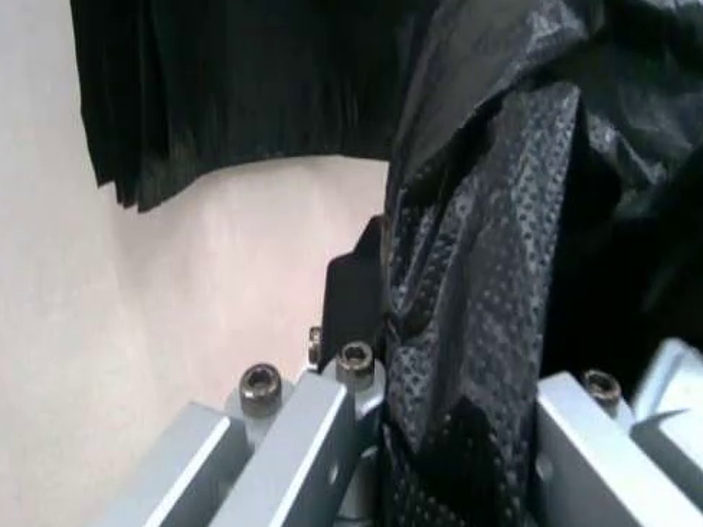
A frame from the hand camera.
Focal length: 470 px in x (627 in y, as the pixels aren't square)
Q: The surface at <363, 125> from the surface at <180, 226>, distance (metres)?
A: 0.165
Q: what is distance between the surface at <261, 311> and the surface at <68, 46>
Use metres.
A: 0.214
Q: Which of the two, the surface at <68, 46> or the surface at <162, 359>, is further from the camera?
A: surface at <162, 359>
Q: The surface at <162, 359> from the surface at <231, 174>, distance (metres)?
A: 0.129
